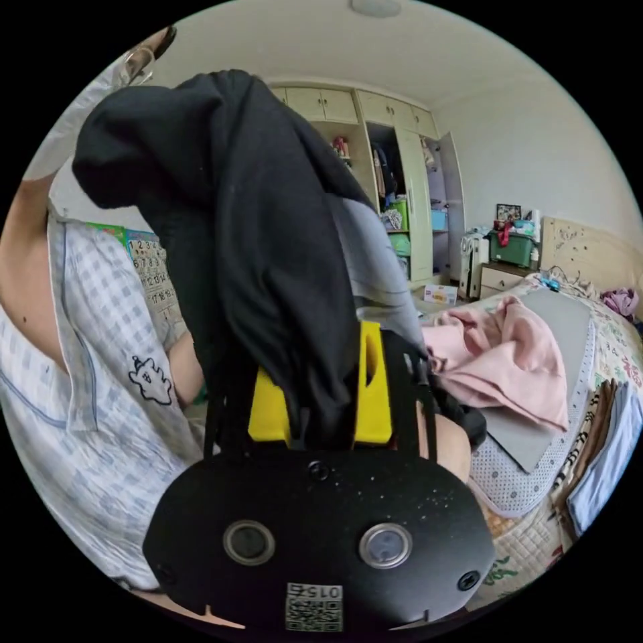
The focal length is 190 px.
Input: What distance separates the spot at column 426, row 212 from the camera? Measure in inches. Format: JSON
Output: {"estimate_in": 120.9}
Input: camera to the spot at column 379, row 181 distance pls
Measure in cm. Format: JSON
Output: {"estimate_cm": 270.2}
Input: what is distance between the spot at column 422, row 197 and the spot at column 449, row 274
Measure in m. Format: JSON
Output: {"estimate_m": 1.916}
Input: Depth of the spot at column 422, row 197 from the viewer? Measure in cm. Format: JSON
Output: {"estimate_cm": 292.3}
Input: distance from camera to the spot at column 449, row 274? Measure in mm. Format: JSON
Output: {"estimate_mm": 3780}
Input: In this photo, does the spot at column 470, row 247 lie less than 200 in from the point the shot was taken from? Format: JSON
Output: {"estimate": true}
